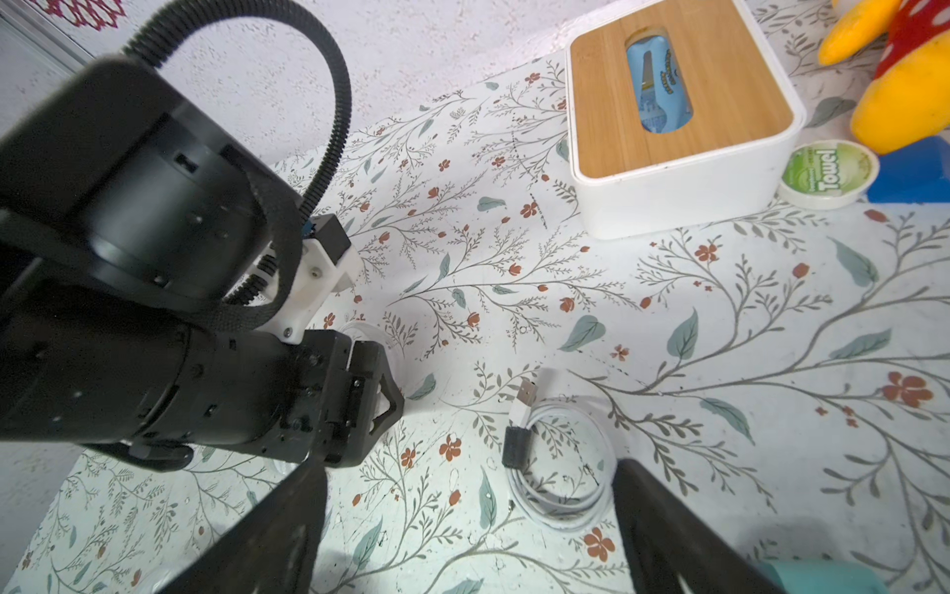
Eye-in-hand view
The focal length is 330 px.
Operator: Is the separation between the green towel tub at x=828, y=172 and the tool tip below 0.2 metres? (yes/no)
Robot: No
